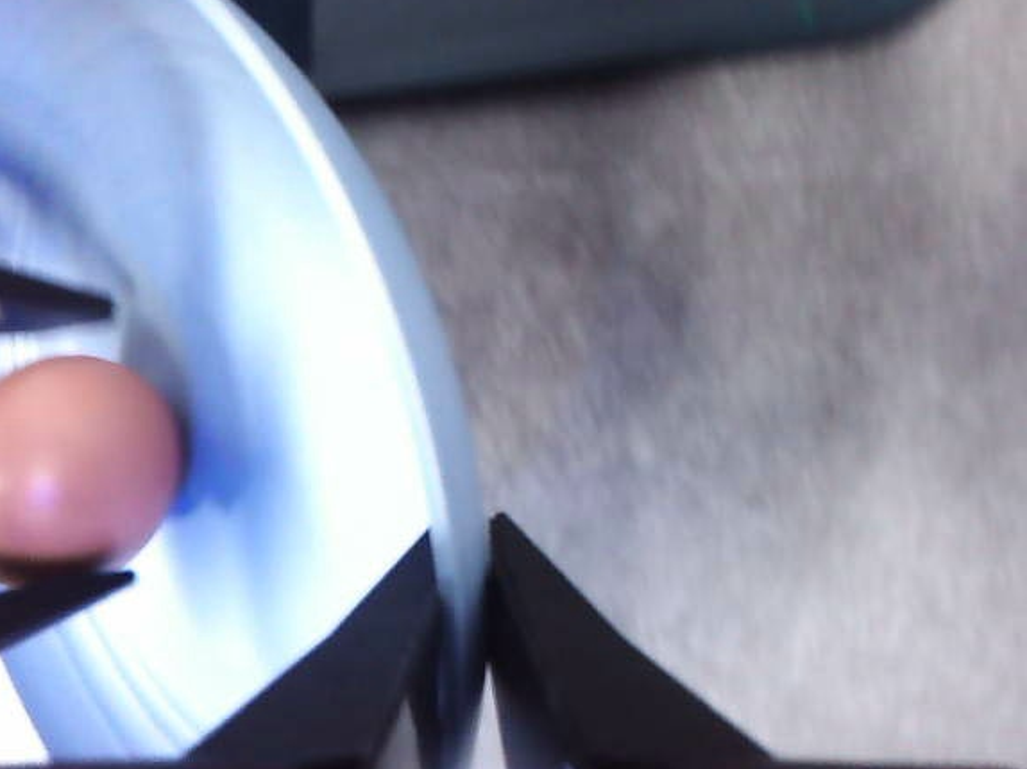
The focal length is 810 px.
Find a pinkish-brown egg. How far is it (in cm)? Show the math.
Location: (63, 458)
Opposite edges: (38, 361), (80, 568)
Size in the image = √((80 − 38)² + (568 − 361)²) = 211 px
True size ≈ 4.4 cm
Depth = focal length × true size ÷ size in the image = 810 × 4.4 ÷ 211 = 16.9 cm
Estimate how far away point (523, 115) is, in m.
0.221
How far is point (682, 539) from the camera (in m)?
0.191
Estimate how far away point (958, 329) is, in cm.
15.7
